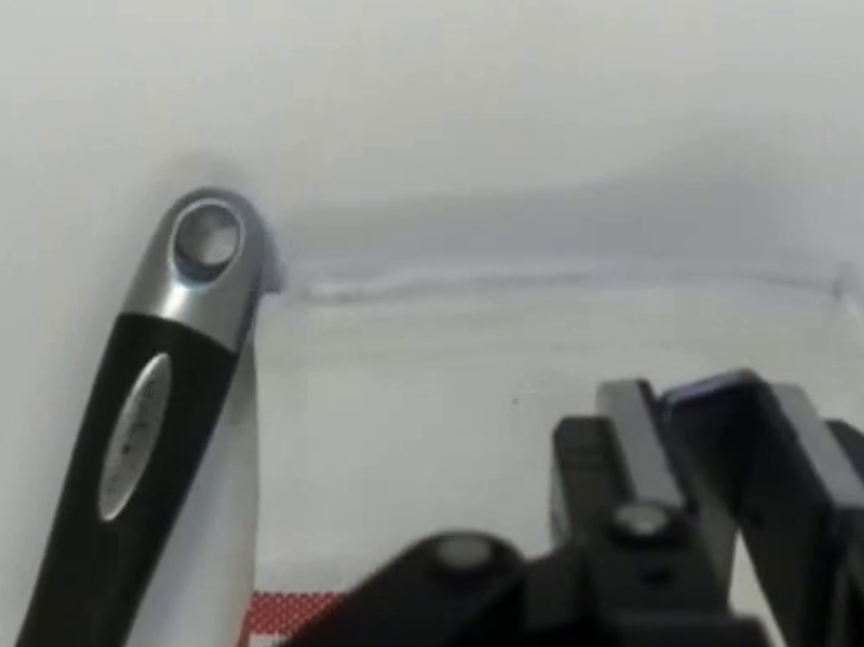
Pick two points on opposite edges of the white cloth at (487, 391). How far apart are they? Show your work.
Physical size ≈ 12.9 cm
Endpoints: (258, 471), (825, 274)
Size in pixels = √((825 − 258)² + (471 − 274)²) = 600 px
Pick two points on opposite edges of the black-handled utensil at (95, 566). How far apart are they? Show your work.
Physical size ≈ 2.3 cm
Endpoints: (47, 549), (145, 585)
Size in pixels = √((145 − 47)² + (585 − 549)²) = 104 px
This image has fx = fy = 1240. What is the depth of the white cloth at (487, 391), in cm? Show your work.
Depth = focal length × physical size ÷ size in pixels = 1240 × 12.9 ÷ 600 = 26.7 cm
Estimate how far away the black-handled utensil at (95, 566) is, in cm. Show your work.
Depth = focal length × physical size ÷ size in pixels = 1240 × 2.3 ÷ 104 = 27.4 cm
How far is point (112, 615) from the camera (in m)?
0.27
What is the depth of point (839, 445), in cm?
15.0
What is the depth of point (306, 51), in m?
0.29
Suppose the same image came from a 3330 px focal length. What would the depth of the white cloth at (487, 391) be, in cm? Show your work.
Depth = focal length × physical size ÷ size in pixels = 3330 × 12.9 ÷ 600 = 71.6 cm
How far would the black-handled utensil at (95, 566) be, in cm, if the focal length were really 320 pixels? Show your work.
Depth = focal length × physical size ÷ size in pixels = 320 × 2.3 ÷ 104 = 7.1 cm
